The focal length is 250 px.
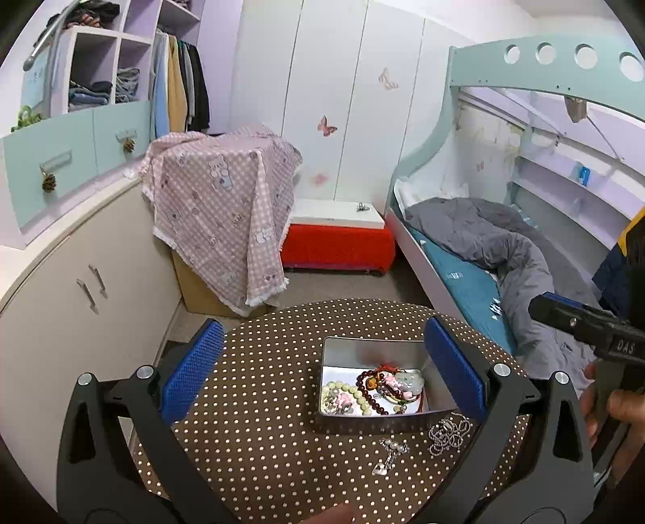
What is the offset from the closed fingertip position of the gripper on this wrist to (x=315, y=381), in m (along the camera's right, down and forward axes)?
(-0.010, 0.125, 0.144)

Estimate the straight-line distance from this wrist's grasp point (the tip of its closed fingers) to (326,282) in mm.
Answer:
1404

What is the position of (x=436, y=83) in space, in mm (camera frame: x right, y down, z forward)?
(753, -1109, 1265)

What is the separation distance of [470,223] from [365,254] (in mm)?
659

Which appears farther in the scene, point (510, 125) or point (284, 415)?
point (510, 125)

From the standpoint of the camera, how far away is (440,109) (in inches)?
53.85

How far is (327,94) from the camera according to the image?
130.2cm

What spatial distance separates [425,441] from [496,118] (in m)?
2.078

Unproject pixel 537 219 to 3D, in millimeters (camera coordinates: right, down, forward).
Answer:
(1686, -240, 1416)

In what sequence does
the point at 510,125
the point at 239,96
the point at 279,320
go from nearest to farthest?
the point at 279,320, the point at 239,96, the point at 510,125

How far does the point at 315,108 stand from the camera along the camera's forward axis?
1343mm

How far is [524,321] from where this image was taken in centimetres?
60.5

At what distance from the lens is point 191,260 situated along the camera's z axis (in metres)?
0.955

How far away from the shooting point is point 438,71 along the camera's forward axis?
1.219 m

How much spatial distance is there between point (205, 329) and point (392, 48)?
5.690ft

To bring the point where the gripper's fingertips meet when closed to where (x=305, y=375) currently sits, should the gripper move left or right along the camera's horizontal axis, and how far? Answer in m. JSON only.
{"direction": "left", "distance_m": 0.022}

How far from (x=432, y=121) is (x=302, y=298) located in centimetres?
142.5

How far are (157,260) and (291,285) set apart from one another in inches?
31.24

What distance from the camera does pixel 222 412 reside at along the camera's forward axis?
0.217 metres

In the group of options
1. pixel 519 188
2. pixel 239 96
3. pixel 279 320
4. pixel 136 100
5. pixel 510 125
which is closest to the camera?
pixel 279 320

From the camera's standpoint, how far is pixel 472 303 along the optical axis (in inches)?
33.38

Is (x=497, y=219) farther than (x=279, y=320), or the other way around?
(x=497, y=219)

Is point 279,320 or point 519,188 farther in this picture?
point 519,188

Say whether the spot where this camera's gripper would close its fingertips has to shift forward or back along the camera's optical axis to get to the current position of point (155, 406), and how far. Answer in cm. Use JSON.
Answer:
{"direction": "back", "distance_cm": 8.1}

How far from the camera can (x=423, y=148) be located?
150.1 centimetres

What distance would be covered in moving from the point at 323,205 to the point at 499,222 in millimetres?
1140

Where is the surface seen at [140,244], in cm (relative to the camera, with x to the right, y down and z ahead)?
(-67.8, -1.8, 73.7)
